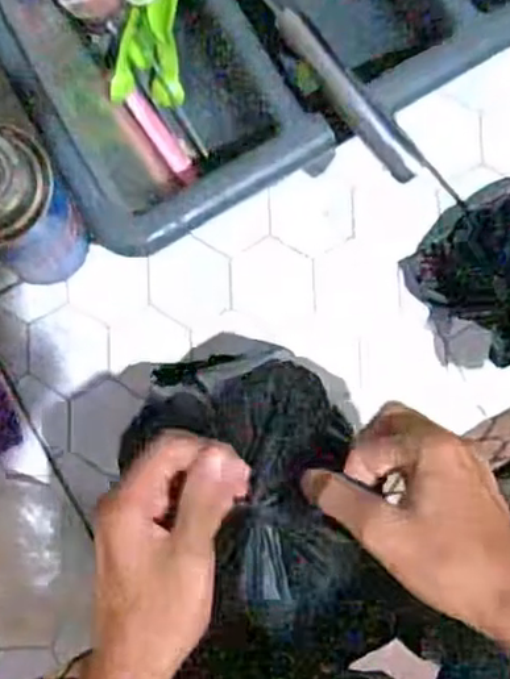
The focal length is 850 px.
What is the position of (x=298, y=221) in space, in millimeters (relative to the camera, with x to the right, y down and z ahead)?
(30, -85, 622)

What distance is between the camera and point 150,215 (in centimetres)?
51.7

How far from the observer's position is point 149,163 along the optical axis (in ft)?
1.952

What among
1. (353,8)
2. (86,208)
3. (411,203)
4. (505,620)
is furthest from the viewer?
(411,203)

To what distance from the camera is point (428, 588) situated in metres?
0.392

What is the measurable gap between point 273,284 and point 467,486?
0.247 m

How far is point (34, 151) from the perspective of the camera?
0.445m

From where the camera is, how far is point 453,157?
0.628 m

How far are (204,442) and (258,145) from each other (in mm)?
208

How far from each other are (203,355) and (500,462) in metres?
0.224

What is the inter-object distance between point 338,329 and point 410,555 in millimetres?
243

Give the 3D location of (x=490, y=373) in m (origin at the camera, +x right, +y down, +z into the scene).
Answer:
(0.161, 0.023, 0.609)

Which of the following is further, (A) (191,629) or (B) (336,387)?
(B) (336,387)

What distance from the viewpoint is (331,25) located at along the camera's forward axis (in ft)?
1.842

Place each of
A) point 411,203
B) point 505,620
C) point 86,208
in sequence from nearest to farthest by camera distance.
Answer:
point 505,620 → point 86,208 → point 411,203

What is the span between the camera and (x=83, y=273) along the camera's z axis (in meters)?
0.614

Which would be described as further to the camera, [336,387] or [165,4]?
[336,387]

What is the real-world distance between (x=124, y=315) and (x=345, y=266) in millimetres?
162

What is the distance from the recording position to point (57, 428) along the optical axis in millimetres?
601

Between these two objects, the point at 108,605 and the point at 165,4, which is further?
the point at 165,4

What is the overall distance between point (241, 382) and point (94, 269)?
0.167 metres

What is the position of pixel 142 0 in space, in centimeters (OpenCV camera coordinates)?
(-7.2, -21.6, 54.0)

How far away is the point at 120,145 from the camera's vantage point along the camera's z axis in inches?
22.99
